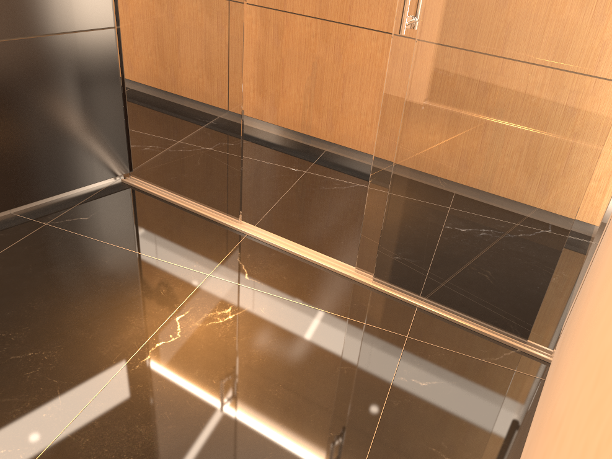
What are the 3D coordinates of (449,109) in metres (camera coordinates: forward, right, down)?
(2.16, 0.57, -0.47)

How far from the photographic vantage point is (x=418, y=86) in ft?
7.20

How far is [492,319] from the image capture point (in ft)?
8.07

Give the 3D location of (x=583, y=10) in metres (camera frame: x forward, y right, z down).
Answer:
(1.79, 0.91, -0.71)

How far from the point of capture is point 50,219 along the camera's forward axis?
3.03m

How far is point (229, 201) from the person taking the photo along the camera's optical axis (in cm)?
308

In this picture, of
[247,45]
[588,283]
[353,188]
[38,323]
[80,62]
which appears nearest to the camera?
[588,283]

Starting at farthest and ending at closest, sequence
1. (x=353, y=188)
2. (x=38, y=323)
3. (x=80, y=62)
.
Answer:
(x=353, y=188)
(x=80, y=62)
(x=38, y=323)

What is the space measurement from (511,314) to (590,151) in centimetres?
80

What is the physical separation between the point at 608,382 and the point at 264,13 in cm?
361

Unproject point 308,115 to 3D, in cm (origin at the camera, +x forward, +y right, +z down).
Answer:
(402, 2, -84)

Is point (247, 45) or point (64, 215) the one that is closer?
point (64, 215)

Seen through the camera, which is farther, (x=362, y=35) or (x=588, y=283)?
(x=362, y=35)

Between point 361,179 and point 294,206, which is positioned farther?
point 361,179

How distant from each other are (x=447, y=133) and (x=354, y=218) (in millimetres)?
1175

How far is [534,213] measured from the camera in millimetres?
2157

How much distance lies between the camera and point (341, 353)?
7.64 feet

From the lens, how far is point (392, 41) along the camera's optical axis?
7.22 ft

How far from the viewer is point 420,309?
2626mm

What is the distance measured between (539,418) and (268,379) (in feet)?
3.25

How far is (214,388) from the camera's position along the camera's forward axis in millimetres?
2116

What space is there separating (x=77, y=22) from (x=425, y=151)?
1912 millimetres

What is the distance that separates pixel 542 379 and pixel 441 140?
1.08 m
